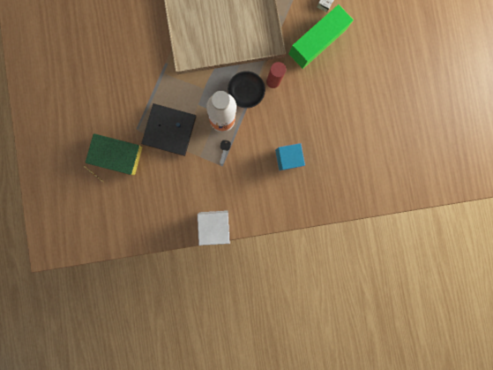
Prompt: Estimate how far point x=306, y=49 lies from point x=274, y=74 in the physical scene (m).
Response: 0.096

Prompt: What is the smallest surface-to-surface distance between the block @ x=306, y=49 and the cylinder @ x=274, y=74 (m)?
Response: 0.051

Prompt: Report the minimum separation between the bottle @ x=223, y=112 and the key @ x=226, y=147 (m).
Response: 0.017

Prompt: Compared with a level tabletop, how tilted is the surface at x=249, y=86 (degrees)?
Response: 2

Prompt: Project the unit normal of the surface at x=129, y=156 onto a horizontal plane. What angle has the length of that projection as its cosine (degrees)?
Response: 90

